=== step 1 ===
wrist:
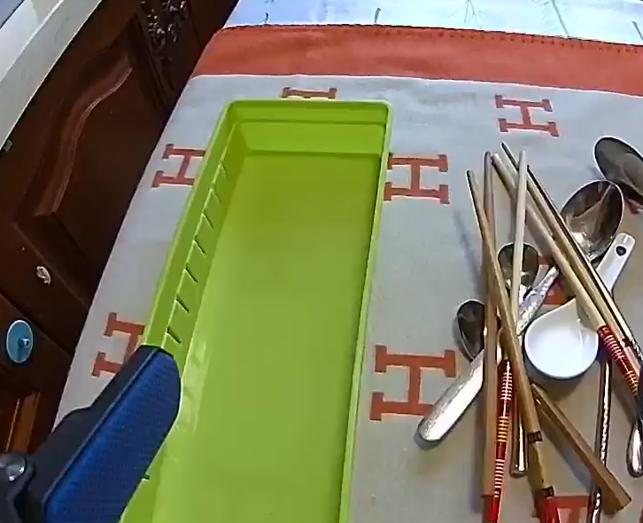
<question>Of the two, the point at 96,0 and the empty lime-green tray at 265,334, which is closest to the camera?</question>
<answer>the empty lime-green tray at 265,334</answer>
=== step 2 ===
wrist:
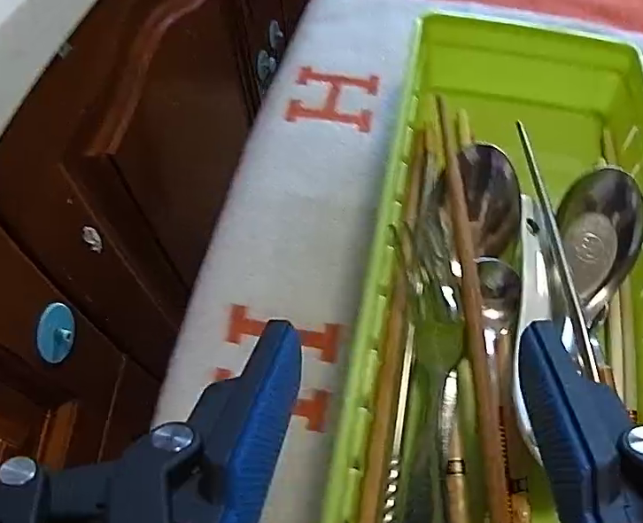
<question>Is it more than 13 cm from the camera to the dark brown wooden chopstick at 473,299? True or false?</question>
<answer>true</answer>
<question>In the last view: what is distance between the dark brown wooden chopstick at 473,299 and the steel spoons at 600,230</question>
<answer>about 6.7 cm</answer>
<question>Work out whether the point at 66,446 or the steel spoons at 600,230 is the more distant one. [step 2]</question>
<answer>the point at 66,446</answer>
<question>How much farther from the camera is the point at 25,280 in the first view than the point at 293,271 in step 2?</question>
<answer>19.7 cm</answer>
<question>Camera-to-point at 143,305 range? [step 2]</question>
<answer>about 41.7 cm</answer>
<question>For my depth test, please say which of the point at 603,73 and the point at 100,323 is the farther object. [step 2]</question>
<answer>the point at 100,323</answer>
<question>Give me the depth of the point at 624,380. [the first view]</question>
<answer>about 27.3 cm</answer>
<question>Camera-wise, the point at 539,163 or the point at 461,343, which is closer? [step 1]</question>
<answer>the point at 461,343</answer>
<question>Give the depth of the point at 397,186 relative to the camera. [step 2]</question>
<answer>about 20.4 cm</answer>
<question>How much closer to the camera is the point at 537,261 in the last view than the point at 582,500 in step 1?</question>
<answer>4.0 cm</answer>
